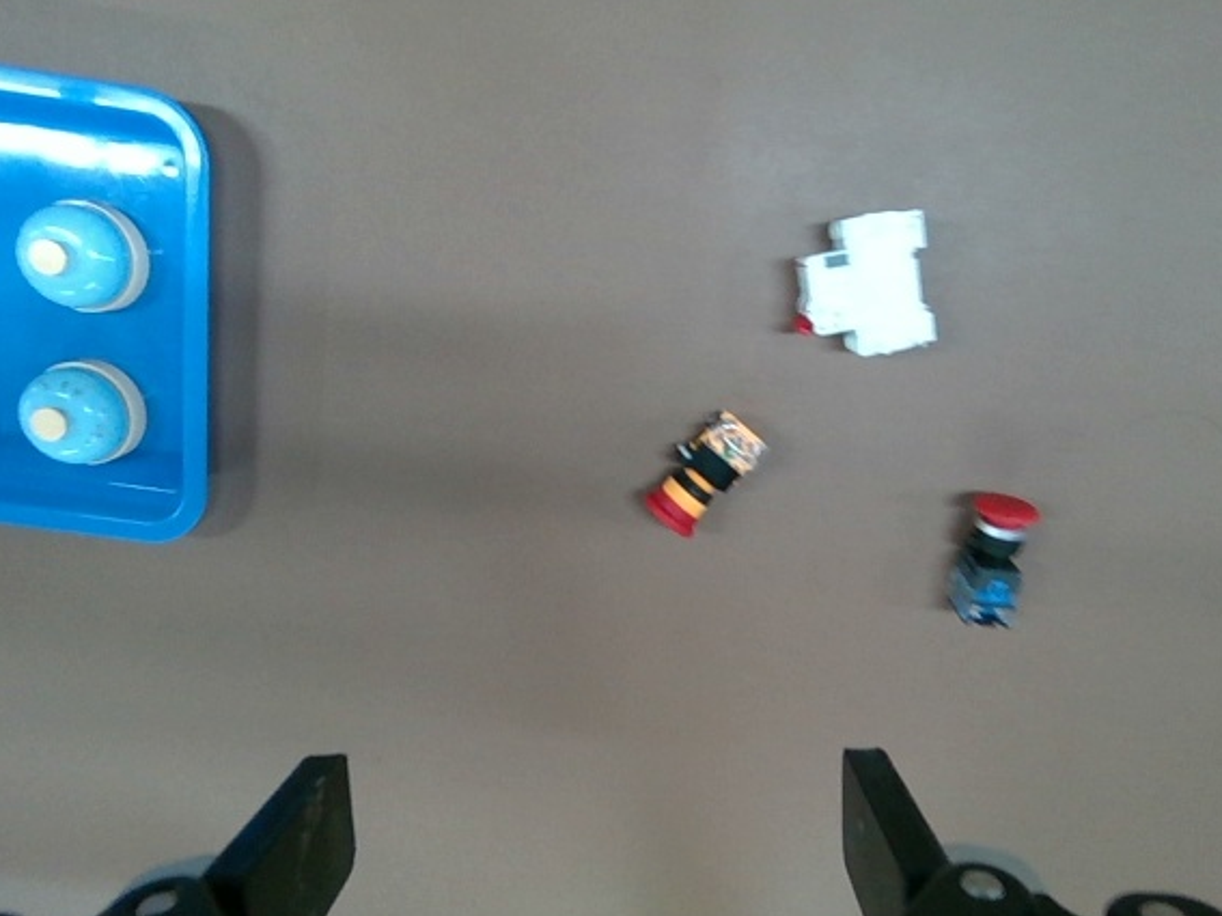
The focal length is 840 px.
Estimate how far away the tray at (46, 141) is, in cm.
48.8
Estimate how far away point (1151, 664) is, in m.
0.555
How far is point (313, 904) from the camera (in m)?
0.131
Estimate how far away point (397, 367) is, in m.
0.514
